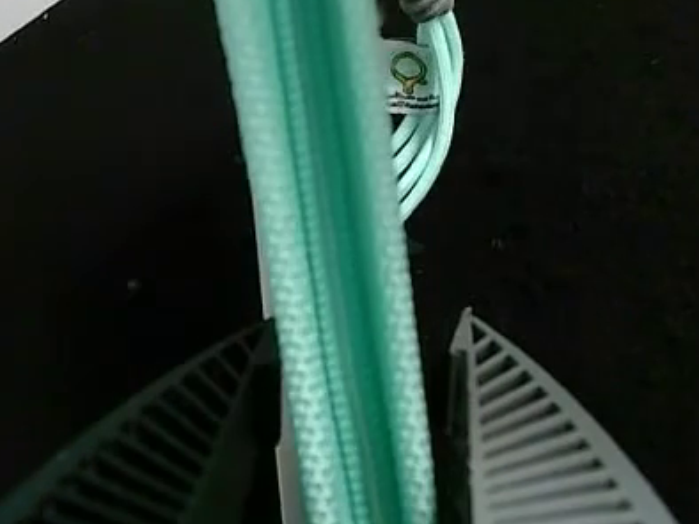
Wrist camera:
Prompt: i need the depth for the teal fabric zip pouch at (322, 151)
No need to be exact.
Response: about 11 centimeters

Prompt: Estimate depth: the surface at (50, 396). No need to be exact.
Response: about 29 centimeters

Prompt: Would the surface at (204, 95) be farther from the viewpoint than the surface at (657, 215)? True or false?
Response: true

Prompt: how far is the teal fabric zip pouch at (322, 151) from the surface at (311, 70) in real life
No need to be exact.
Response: about 1 centimeter

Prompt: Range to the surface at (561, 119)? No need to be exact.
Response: about 27 centimeters

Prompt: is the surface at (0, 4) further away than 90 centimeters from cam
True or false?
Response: false

